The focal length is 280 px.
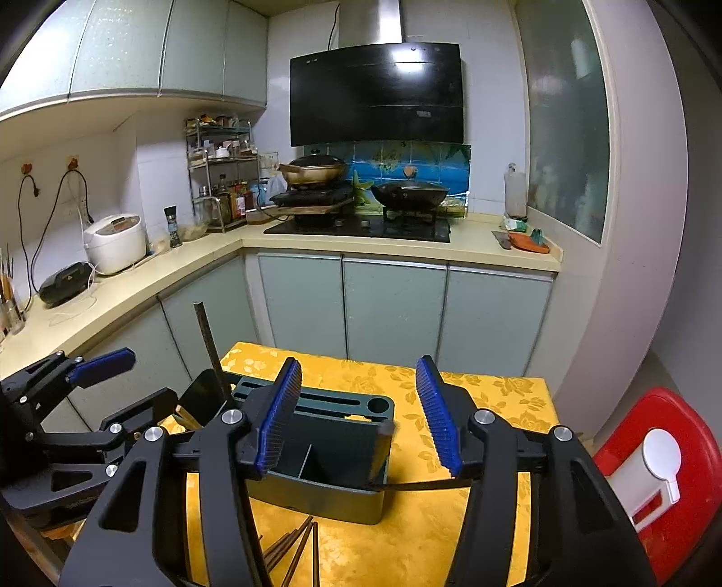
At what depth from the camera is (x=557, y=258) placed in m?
0.742

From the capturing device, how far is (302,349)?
122.7cm

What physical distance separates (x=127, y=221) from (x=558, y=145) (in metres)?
1.633

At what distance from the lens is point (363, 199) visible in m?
1.410

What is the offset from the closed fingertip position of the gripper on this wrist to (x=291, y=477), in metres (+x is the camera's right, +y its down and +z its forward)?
(-0.062, 0.128, 0.079)

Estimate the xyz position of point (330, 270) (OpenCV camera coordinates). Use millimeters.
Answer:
(-101, -95, 1000)

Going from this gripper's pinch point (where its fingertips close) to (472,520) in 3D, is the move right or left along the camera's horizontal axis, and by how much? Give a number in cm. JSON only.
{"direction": "right", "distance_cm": 2.5}

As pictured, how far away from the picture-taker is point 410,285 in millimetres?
938

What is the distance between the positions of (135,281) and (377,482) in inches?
35.34

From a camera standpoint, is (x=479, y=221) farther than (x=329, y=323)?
Yes

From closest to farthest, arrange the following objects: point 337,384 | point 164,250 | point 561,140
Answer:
point 337,384 → point 561,140 → point 164,250

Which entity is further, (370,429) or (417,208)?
(417,208)

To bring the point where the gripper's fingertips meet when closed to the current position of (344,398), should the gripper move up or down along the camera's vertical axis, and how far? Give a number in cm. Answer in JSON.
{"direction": "down", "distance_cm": 5.6}

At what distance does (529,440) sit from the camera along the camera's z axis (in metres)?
0.068

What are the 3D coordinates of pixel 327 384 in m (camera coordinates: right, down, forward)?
(-0.056, 0.158, 0.479)

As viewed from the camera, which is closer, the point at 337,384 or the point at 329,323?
the point at 337,384

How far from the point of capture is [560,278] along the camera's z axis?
73.2cm

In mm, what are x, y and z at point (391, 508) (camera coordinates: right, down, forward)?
(40, 260, 268)

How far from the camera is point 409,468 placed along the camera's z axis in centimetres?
32.2

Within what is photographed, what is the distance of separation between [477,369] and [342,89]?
138.1 centimetres

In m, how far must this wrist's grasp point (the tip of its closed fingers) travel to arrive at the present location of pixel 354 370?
0.395

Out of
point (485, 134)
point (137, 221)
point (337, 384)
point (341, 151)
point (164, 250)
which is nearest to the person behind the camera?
point (337, 384)

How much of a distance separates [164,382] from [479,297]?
1.095 meters

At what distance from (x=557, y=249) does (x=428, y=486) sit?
908 millimetres

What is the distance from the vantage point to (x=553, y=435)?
0.063m

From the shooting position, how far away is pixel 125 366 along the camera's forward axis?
0.492 feet

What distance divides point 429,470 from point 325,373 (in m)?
0.264
